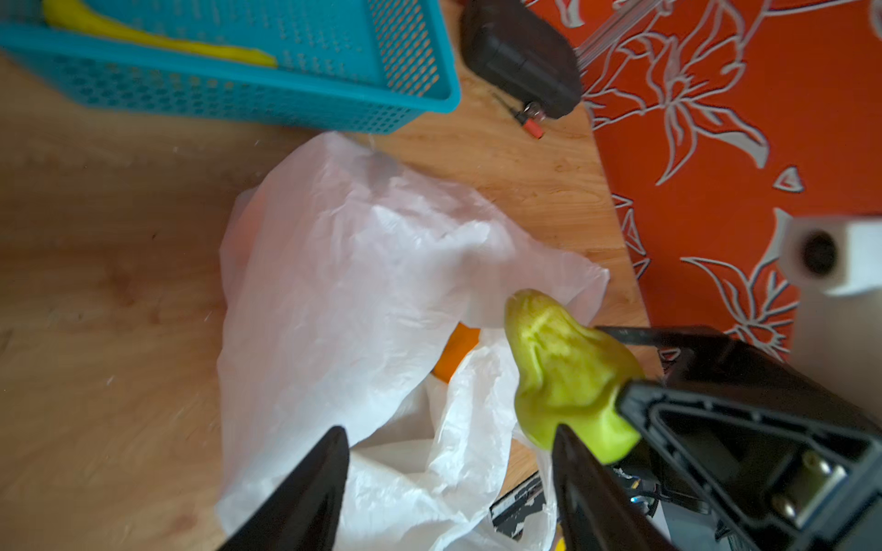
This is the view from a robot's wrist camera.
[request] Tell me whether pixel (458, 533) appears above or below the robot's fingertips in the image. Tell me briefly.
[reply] Pixel (458, 533) appears below the robot's fingertips in the image.
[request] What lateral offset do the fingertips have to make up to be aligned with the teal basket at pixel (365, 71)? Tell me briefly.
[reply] 4.0 inches to the left.
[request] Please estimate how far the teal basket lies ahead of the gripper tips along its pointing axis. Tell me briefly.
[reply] 15.8 inches from the fingertips.
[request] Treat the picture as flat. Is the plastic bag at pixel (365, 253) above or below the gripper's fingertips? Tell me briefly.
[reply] The plastic bag at pixel (365, 253) appears above the gripper's fingertips in the picture.
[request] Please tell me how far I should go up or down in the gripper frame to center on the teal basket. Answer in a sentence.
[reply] It's 4.6 inches up.
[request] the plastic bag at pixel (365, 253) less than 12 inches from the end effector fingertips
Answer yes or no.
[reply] Yes.
